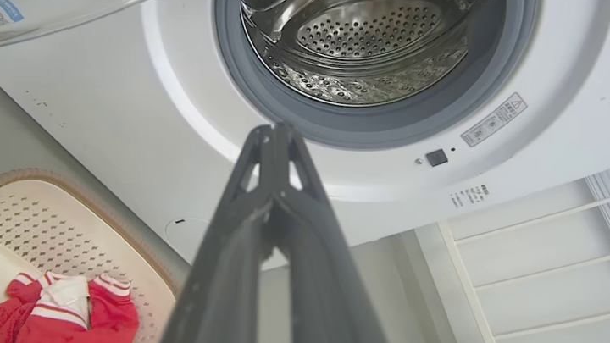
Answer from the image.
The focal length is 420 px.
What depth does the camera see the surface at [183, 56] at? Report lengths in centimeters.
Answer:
about 48.6 cm
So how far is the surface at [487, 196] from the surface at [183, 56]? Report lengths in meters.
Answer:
about 0.432 m
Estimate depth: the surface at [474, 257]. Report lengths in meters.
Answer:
about 2.063 m
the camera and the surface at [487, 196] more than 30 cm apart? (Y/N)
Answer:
Y
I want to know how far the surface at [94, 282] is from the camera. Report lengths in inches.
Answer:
about 20.5 in
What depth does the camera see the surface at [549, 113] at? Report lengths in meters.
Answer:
about 0.490 m
